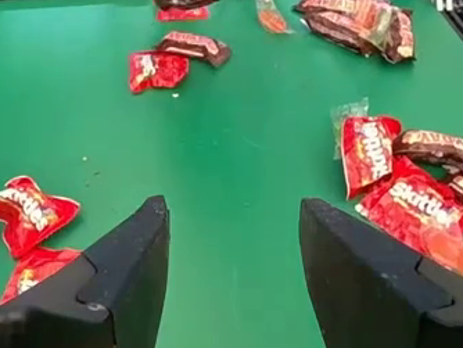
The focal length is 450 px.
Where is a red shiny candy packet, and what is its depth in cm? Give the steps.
Location: (33, 214)
Endpoints: (8, 182), (48, 236)
Apparent size = √((48 − 8)² + (236 − 182)²) = 67 px
Real size ≈ 5.9 cm
Distance from the camera = focal length × real size / apparent size = 450 × 5.9 / 67 = 39.6 cm
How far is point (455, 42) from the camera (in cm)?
53.0
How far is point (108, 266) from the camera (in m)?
0.071
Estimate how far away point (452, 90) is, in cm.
47.1
